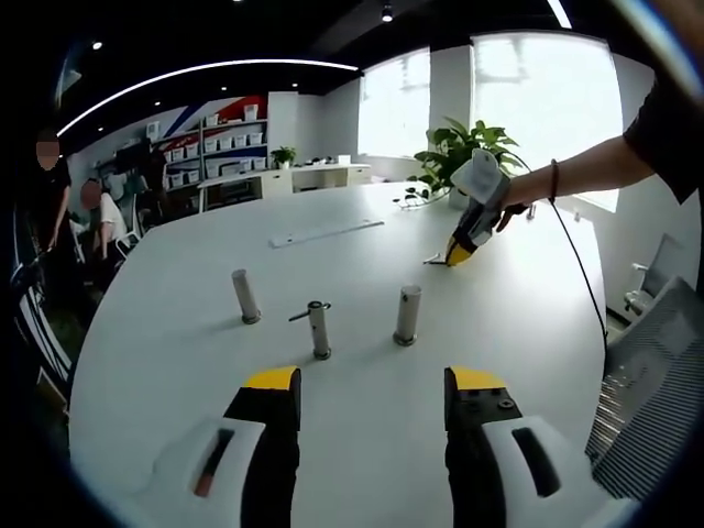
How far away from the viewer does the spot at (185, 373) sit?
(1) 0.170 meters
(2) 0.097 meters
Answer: (1) 0.170 meters
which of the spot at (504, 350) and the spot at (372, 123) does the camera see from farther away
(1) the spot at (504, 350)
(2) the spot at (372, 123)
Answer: (2) the spot at (372, 123)
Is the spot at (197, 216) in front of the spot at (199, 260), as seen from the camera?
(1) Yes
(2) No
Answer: (2) No
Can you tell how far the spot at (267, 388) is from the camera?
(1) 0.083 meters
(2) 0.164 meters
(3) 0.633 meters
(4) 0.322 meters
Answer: (1) 0.083 meters
